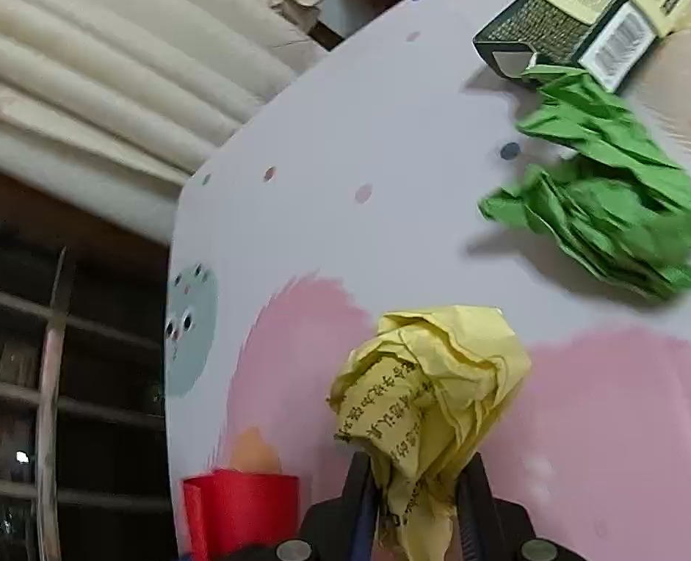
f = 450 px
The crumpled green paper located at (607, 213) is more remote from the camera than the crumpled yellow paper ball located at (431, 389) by 1.3 inches.
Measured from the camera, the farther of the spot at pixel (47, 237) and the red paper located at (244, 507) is the spot at pixel (47, 237).
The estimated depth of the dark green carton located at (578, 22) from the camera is 6.8 inches.
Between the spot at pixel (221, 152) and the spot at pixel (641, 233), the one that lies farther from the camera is the spot at pixel (221, 152).
